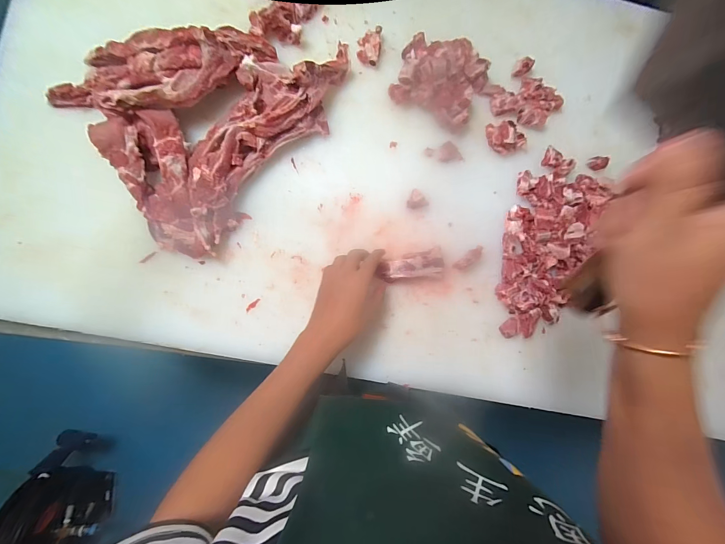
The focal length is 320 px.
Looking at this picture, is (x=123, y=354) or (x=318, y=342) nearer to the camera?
(x=318, y=342)

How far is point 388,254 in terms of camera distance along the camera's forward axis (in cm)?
54.3

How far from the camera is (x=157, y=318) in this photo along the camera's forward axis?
0.493 meters

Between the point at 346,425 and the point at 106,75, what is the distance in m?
0.588

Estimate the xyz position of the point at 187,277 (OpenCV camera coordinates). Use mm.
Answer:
(-275, 8, 504)

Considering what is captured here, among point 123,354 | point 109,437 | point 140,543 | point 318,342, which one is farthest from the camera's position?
point 123,354

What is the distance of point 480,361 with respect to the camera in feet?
1.818

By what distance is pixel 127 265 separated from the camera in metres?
0.491

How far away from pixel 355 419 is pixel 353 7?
0.645 meters

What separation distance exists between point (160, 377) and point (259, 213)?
111.4cm

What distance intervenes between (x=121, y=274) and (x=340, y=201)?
35.7 centimetres

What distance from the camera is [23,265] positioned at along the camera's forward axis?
46.8 cm

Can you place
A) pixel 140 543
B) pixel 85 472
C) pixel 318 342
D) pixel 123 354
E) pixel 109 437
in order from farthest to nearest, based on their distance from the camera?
1. pixel 123 354
2. pixel 109 437
3. pixel 85 472
4. pixel 318 342
5. pixel 140 543

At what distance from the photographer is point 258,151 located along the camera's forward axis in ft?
1.651

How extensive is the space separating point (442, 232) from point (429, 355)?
0.691ft

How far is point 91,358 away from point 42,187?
39.97 inches

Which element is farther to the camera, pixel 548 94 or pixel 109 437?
pixel 109 437

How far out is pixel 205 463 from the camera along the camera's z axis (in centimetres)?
31.8

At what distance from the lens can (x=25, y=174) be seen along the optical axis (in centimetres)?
44.6

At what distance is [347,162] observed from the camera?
54.3 centimetres

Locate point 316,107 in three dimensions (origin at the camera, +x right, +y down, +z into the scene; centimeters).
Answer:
(-7.3, -26.2, 51.4)

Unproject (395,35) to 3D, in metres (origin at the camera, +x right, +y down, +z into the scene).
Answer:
(0.058, -0.413, 0.567)

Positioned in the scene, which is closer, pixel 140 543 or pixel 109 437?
pixel 140 543
